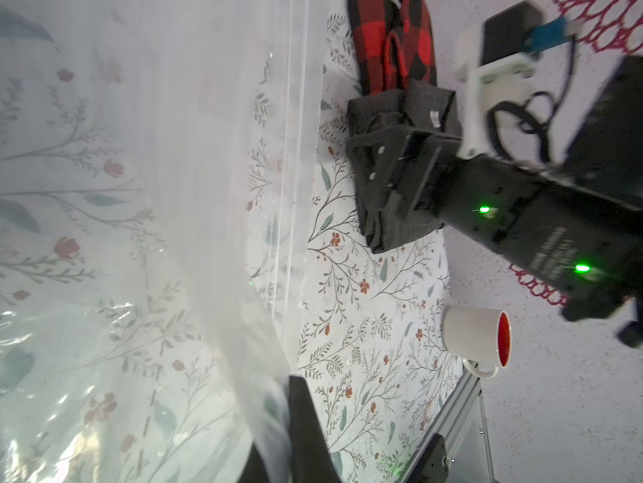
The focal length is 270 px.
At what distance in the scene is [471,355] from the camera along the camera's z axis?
0.480 metres

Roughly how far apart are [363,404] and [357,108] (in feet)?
1.065

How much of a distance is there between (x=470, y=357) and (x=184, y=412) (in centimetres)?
46.7

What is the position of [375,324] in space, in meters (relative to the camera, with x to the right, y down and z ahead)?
(0.066, 0.099, 0.354)

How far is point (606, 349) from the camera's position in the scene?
492 millimetres

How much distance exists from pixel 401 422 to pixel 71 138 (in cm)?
46.4

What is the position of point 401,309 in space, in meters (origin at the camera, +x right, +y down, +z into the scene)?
(0.113, 0.092, 0.404)

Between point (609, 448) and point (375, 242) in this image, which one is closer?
point (375, 242)

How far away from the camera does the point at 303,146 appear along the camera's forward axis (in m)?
0.266

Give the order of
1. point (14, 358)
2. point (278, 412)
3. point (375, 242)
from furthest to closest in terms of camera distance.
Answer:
point (375, 242) > point (14, 358) > point (278, 412)

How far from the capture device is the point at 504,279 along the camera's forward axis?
560 millimetres

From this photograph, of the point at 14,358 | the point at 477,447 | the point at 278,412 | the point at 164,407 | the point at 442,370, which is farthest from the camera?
the point at 477,447

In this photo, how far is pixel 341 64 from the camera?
0.316 m

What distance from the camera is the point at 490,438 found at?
0.655m

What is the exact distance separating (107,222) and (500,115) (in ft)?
0.909

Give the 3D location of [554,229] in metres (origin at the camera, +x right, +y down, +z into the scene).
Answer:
(0.135, -0.007, 0.173)

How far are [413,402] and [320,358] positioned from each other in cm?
23.0

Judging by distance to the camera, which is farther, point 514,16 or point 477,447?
point 477,447

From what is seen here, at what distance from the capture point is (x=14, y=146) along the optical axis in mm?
126

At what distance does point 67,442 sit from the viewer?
0.137 meters

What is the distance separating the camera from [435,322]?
19.23 inches

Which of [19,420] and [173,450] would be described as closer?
[19,420]

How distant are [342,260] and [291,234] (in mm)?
78
